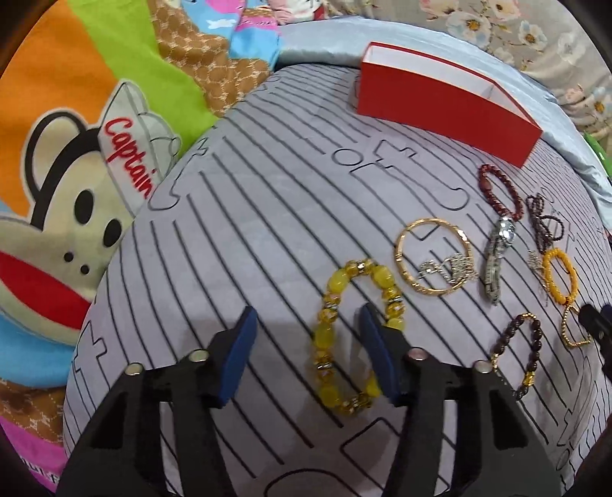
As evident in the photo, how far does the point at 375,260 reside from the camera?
14.0 centimetres

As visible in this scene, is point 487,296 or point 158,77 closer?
point 487,296

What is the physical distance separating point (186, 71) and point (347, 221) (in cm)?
32.5

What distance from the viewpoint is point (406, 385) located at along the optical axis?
62mm

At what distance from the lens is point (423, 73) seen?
27.6 cm

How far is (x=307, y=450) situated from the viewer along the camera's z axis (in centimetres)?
8.7

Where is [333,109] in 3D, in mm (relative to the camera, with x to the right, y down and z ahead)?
(31, -159, 234)

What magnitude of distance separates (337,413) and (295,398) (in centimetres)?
2.3

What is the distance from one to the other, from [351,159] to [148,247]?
0.579 ft

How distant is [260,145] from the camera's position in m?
0.20

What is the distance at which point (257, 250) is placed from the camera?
145 millimetres

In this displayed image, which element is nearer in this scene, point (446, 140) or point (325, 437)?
point (325, 437)

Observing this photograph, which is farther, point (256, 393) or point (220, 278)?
point (220, 278)

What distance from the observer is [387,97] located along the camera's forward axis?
201 millimetres

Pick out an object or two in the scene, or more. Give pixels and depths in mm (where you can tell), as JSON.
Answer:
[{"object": "yellow bead bracelet", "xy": [337, 333]}, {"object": "grey striped cloth", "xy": [268, 214], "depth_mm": 158}, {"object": "gold bangle", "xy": [436, 256]}, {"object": "cartoon quilt", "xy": [76, 153]}]

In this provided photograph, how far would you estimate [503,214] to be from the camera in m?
0.15

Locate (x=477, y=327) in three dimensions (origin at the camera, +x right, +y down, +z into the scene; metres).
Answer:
(0.109, 0.050, 0.114)

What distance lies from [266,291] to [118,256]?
0.431 feet
